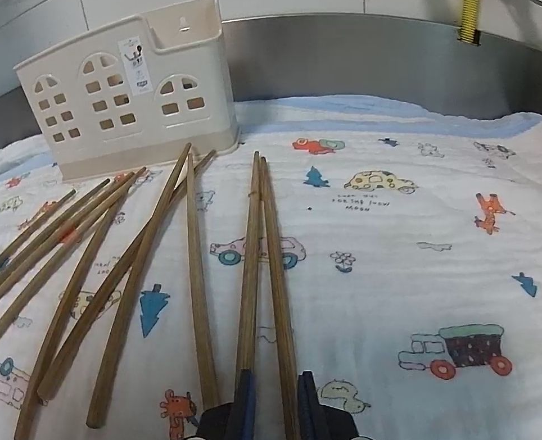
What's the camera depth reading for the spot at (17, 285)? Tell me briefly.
Around 206 millimetres.
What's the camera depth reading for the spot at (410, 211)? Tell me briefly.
Around 219 millimetres.
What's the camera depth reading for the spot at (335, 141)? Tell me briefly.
Around 311 millimetres.
